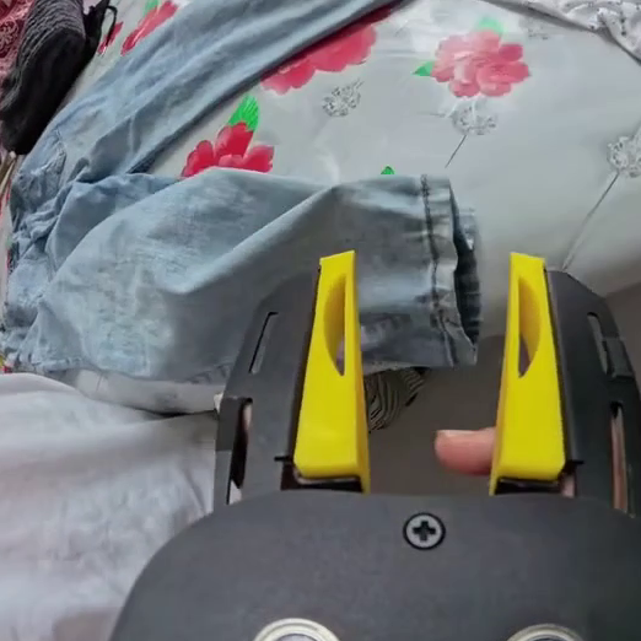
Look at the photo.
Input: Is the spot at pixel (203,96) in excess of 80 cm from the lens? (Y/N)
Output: N
